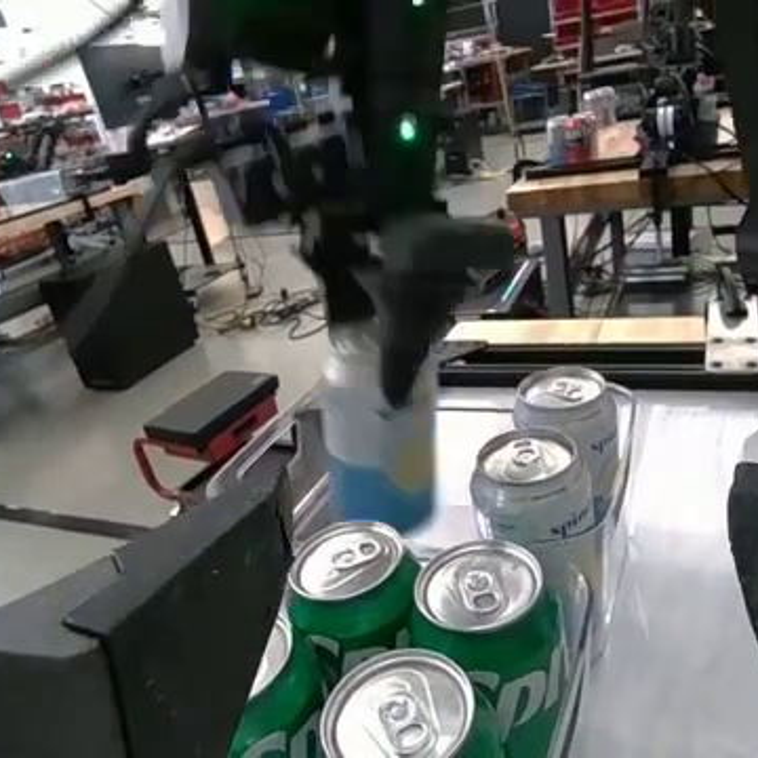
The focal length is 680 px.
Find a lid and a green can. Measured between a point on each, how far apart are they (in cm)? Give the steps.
Lid: at (350, 556), depth ≈ 31.1 cm
Green can: at (485, 603), depth ≈ 27.4 cm
Difference across the image ≈ 6.0 cm
Depth difference = 31.1 − 27.4 = 3.7 cm
Straight-line distance = √(difference across the image² + depth difference²) = √(6.0² + 3.7²) = 7.0 cm
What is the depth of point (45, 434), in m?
3.018
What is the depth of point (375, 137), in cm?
31.1
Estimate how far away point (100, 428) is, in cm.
296.2
